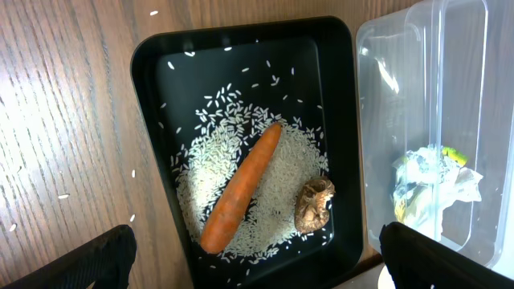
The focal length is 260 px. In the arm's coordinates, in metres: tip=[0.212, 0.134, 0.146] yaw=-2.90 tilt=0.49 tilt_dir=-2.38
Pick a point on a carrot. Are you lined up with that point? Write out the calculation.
Carrot: at (226, 217)
Going straight down, the gripper lands at: (184, 149)
Offset right in the image ≈ 0.028 m
Offset up in the image ≈ -0.059 m
Image right, in the arm's axes = (cos(yaw), sin(yaw)) = (cos(-2.90), sin(-2.90)) = (-0.971, -0.239)
Image up, in the arm's axes = (-sin(yaw), cos(yaw)) = (0.239, -0.971)
Move = offset right × image right + offset up × image up = 0.028 × (-0.971, -0.239) + (-0.059) × (0.239, -0.971) = (-0.041, 0.051) m
Goal = tip + move = (0.212, 0.134) + (-0.041, 0.051) = (0.171, 0.185) m
Distance to move = √((-0.041)² + 0.051²) = 0.065 m
Lined up (within 0.02 m)? 0.065 ≥ 0.02, so no
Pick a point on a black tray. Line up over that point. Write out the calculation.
Black tray: at (306, 44)
Going straight down, the gripper lands at: (184, 149)
Offset right in the image ≈ 0.122 m
Offset up in the image ≈ 0.097 m
Image right, in the arm's axes = (cos(yaw), sin(yaw)) = (cos(-2.90), sin(-2.90)) = (-0.971, -0.239)
Image up, in the arm's axes = (-sin(yaw), cos(yaw)) = (0.239, -0.971)
Move = offset right × image right + offset up × image up = 0.122 × (-0.971, -0.239) + 0.097 × (0.239, -0.971) = (-0.095, -0.123) m
Goal = tip + move = (0.212, 0.134) + (-0.095, -0.123) = (0.117, 0.011) m
Distance to move = √((-0.095)² + (-0.123)²) = 0.155 m
Lined up before moving (within 0.02 m)? 0.155 ≥ 0.02, so no
